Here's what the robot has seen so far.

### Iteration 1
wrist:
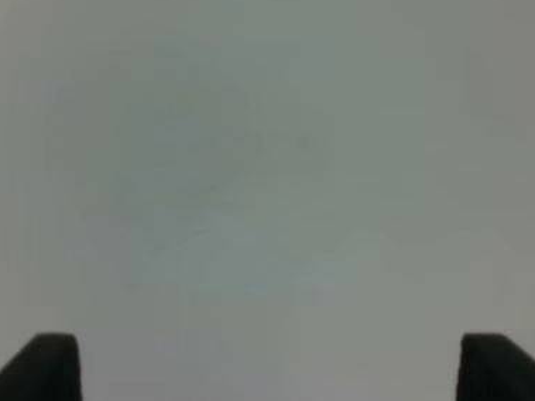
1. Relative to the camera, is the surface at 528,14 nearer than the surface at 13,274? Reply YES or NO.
NO
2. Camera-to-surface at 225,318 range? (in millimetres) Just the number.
301

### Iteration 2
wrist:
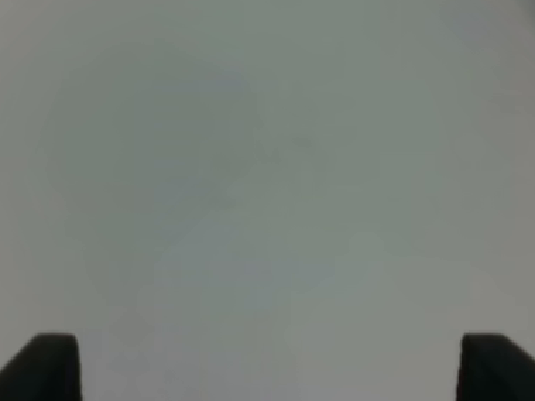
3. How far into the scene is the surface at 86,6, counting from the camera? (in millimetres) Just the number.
399
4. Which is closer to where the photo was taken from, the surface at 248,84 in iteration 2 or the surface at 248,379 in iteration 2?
surface at 248,379 in iteration 2
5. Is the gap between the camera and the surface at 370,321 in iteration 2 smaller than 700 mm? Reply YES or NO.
YES
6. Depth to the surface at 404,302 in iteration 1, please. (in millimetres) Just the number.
307
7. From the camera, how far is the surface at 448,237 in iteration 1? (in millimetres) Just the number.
324
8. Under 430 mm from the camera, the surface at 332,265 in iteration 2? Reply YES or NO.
YES
